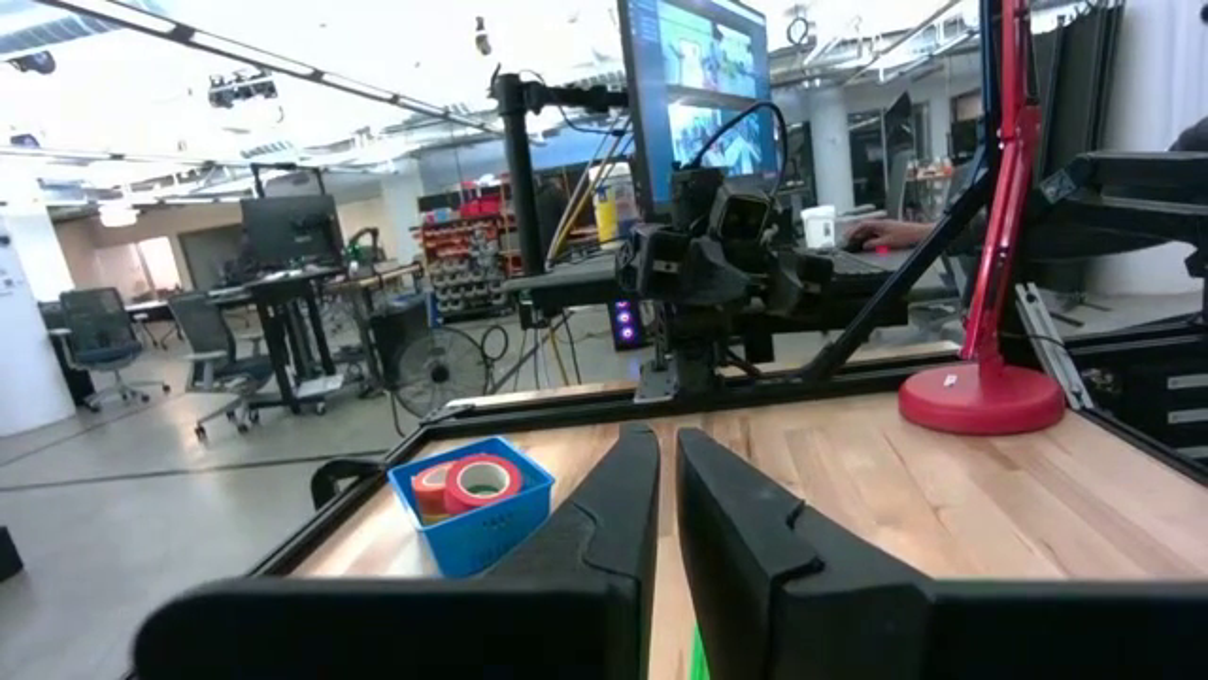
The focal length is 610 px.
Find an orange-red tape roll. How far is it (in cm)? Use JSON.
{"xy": [484, 480], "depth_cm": 50.1}
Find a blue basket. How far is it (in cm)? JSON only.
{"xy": [472, 539], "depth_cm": 45.5}
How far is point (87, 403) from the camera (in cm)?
443.0
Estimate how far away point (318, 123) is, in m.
4.725
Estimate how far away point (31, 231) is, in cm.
432.1
